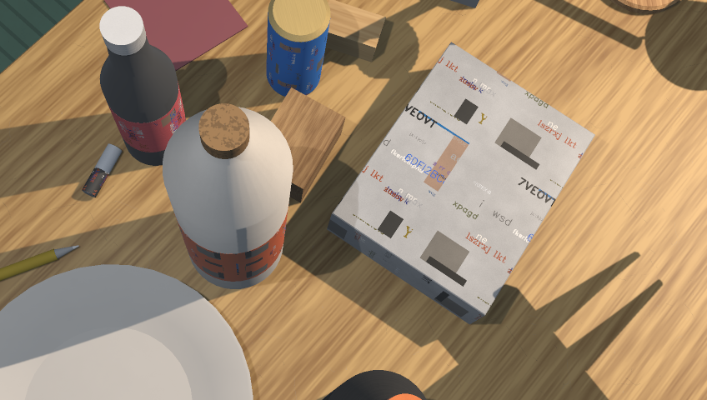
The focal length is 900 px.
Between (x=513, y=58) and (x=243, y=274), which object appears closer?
(x=243, y=274)

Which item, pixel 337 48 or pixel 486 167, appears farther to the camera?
pixel 337 48

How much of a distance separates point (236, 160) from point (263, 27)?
1.220 ft

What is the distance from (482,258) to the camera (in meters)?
0.789

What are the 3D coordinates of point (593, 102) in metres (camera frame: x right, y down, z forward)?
(0.242, -0.099, 0.908)

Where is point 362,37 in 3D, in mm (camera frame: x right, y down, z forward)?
(8, -156, 864)

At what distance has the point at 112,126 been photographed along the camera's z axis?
0.849m

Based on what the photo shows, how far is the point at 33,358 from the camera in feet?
2.558

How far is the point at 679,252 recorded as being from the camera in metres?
0.875

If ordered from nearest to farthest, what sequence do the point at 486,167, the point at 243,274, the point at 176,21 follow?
the point at 243,274 < the point at 486,167 < the point at 176,21

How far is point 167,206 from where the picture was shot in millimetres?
834

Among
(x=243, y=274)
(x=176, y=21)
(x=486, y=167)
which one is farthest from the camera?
(x=176, y=21)

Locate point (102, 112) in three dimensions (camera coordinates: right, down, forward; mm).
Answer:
(-238, -83, 852)

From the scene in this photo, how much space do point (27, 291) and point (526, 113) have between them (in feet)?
1.552

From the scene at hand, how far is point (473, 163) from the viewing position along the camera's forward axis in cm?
81.2

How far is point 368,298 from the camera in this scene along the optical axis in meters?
0.831

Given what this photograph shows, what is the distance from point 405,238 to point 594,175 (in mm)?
224

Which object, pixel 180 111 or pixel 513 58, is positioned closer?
pixel 180 111

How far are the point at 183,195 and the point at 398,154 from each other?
27.0 centimetres

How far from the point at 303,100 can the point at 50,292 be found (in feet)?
0.921

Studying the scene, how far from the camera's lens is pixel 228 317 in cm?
81.3

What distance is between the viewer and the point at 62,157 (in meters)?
0.836

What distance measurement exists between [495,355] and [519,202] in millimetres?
144
